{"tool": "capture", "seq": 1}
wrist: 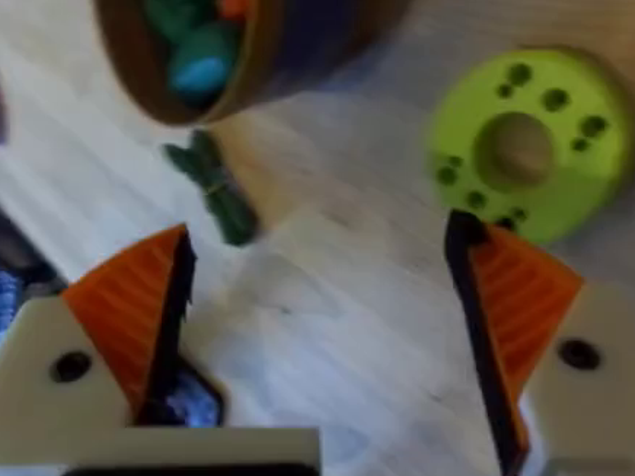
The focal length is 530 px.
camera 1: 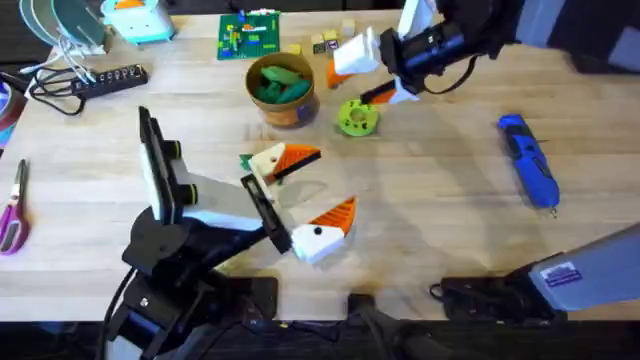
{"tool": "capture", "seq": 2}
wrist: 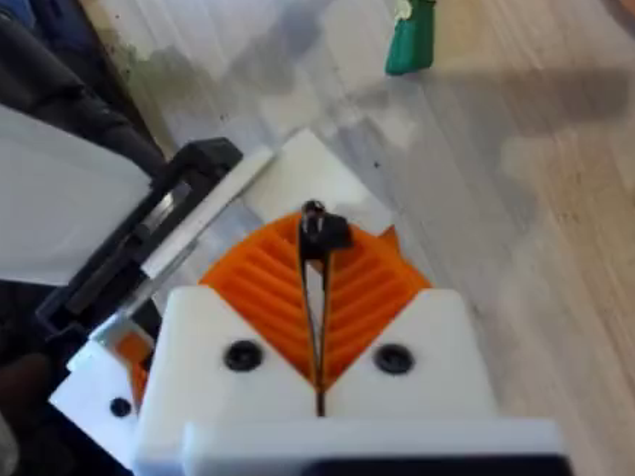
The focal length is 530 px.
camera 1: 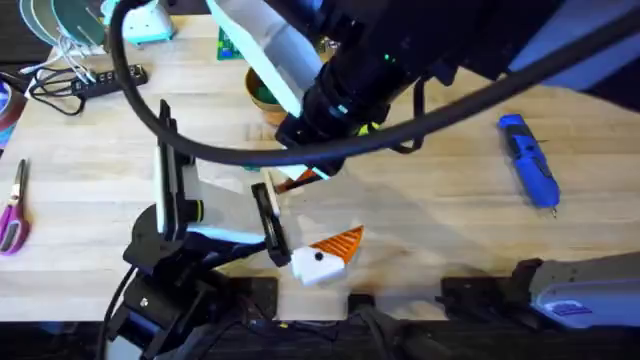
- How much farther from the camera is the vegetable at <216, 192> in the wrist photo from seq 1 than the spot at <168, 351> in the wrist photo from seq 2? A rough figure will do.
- 293 mm
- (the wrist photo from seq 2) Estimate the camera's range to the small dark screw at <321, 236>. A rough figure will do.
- around 168 mm
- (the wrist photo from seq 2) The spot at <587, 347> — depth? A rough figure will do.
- around 387 mm
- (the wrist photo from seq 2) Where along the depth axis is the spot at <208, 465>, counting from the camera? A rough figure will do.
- around 99 mm
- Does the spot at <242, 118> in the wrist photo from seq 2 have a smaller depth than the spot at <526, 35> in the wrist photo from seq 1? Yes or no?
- no
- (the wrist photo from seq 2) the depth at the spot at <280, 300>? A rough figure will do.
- around 148 mm
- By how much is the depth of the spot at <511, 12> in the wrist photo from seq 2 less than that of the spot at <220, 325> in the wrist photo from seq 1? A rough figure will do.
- 133 mm
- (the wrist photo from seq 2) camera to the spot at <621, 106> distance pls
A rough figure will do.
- around 353 mm
